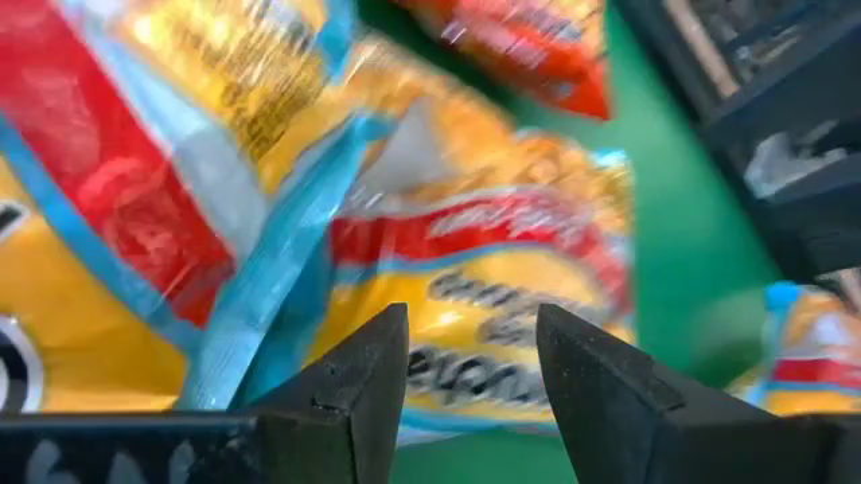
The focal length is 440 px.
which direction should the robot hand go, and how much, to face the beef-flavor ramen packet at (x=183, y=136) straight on left by 53 mm, up by 48 mm
